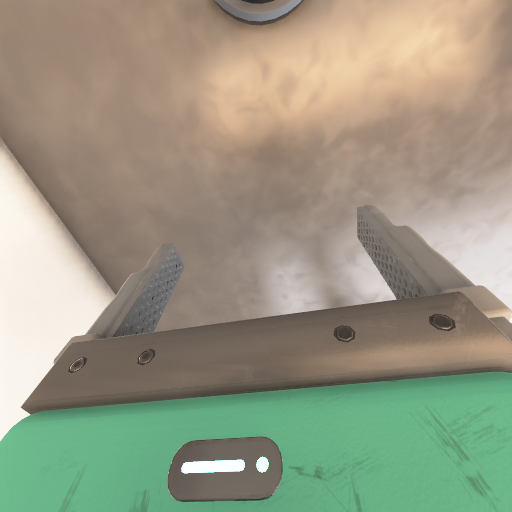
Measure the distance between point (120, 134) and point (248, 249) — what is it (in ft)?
0.615

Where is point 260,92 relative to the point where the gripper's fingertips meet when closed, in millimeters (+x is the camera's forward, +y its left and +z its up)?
(79, 0, 143)

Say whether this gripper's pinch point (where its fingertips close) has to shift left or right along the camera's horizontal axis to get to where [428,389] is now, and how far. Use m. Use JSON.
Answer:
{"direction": "right", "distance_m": 0.026}

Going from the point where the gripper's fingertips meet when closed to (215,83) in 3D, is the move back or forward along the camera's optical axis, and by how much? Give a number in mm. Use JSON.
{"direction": "forward", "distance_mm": 75}

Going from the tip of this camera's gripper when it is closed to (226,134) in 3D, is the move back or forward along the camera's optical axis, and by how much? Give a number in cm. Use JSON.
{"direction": "forward", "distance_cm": 9.8}

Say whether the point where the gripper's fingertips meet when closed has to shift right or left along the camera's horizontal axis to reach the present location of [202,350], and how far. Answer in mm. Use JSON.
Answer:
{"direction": "left", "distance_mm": 18}

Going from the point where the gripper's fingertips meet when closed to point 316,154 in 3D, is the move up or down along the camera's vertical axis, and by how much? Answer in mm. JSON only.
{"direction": "up", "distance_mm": 96}

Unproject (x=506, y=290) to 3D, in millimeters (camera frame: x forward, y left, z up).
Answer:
(353, -358, -49)

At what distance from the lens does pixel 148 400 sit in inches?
2.21

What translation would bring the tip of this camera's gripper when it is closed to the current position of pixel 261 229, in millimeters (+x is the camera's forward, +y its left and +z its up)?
(156, -2, 23)

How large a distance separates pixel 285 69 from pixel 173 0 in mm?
103

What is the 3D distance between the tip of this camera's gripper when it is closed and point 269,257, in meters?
0.179

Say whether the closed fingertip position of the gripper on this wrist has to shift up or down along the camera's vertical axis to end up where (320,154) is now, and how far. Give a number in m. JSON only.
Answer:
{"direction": "up", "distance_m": 0.096}

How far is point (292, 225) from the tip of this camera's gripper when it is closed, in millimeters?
160

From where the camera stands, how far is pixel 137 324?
0.109m

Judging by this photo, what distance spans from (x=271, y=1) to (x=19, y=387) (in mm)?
398

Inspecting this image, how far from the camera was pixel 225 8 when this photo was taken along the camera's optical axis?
0.189m

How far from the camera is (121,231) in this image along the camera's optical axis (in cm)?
31.4

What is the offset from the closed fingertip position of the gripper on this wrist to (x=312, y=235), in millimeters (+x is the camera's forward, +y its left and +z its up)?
(159, -67, 16)

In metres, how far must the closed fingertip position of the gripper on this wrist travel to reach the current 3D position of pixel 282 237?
0.165
